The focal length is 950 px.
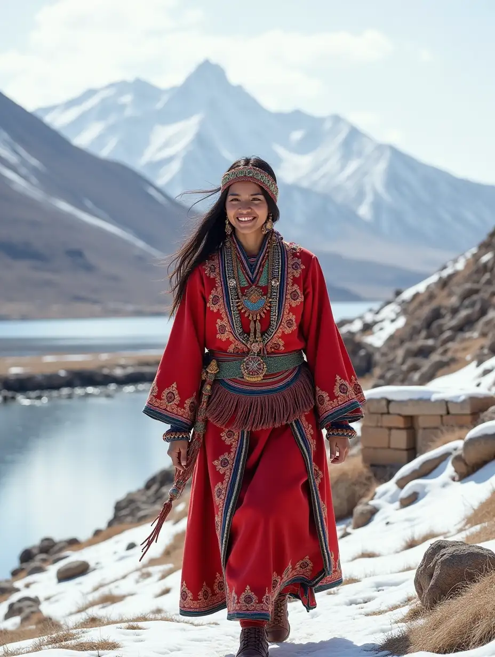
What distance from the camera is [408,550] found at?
5.95m

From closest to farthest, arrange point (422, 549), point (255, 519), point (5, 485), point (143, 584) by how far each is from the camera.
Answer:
point (255, 519) → point (422, 549) → point (143, 584) → point (5, 485)

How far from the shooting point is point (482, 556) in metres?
3.91

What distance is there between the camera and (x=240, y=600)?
3.79 m

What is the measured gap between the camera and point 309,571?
162 inches

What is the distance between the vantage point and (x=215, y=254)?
4418 millimetres

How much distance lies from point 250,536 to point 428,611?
821 millimetres

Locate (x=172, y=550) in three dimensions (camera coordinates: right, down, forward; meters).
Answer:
(-0.77, 2.29, 9.76)

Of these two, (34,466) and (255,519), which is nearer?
(255,519)

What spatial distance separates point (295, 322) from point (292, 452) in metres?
0.60

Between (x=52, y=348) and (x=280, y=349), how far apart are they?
61.6 m

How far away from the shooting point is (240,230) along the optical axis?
4320mm

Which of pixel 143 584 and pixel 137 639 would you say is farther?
pixel 143 584

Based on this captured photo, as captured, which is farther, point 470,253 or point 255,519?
point 470,253

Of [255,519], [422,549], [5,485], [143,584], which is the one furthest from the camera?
[5,485]

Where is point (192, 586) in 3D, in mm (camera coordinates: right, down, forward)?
(-239, 1128, 4137)

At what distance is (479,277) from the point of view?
1912 cm

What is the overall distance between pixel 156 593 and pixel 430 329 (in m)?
12.1

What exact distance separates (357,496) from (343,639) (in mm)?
4466

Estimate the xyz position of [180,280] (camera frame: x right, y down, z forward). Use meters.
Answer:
(-0.31, -0.23, 4.41)

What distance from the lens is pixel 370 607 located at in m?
4.68

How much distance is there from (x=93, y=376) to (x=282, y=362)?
1714 inches

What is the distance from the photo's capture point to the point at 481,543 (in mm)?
4719
